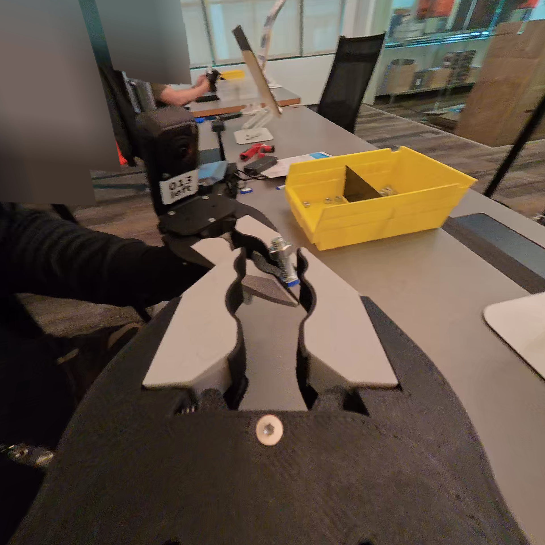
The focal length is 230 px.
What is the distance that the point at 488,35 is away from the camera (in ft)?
12.051

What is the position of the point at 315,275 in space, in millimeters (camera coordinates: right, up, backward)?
(20, -2, -106)

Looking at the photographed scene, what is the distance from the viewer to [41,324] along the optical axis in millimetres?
1267

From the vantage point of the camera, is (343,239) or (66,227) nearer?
(66,227)

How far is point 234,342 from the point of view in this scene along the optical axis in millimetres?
74

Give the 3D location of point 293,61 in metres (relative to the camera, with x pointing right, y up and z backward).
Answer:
(0.357, 3.664, -3.965)

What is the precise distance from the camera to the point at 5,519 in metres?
0.194

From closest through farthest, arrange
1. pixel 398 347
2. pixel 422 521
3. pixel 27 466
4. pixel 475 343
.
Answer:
pixel 422 521, pixel 398 347, pixel 27 466, pixel 475 343

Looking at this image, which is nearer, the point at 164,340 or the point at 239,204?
the point at 164,340

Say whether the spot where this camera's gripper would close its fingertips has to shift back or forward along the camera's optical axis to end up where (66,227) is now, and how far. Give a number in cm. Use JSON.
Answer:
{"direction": "forward", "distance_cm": 15.1}

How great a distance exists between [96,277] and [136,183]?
277.2cm

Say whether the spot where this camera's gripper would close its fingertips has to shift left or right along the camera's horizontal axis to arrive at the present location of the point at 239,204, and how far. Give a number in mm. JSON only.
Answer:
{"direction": "left", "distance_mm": 36}

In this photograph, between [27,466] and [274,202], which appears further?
[274,202]

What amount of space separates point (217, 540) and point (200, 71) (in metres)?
5.222

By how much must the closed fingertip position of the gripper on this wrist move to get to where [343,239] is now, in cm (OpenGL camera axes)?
(13.6, 4.8, -28.7)

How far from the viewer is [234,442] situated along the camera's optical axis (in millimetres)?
47

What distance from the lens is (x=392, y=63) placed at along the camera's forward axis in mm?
4074

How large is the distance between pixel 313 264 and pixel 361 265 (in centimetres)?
33.2

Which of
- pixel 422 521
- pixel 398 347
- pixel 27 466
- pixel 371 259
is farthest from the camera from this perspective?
pixel 371 259

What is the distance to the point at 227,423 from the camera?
1.99 inches

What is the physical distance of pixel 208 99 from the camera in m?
1.743

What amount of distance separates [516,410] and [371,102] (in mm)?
5612

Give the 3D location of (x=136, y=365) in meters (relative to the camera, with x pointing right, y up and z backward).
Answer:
(-0.039, -0.027, -0.067)

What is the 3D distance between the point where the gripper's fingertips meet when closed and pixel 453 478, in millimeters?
126

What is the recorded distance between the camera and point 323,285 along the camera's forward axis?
0.100 m

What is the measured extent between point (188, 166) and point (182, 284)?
152 millimetres

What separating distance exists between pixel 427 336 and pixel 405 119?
4.468m
